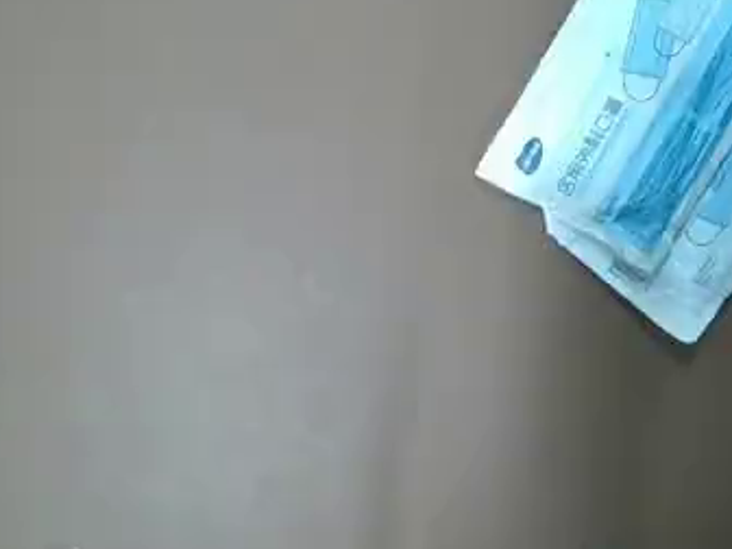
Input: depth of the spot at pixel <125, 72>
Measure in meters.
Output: About 0.627 meters
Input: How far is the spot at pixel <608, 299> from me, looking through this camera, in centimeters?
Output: About 62.1 centimeters
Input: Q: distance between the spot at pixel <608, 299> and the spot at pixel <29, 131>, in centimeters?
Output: About 44.8 centimeters
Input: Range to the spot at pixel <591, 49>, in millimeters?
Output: About 598 millimeters
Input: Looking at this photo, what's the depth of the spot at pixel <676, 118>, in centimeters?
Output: About 58.3 centimeters
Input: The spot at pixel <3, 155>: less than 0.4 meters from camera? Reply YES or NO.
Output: NO
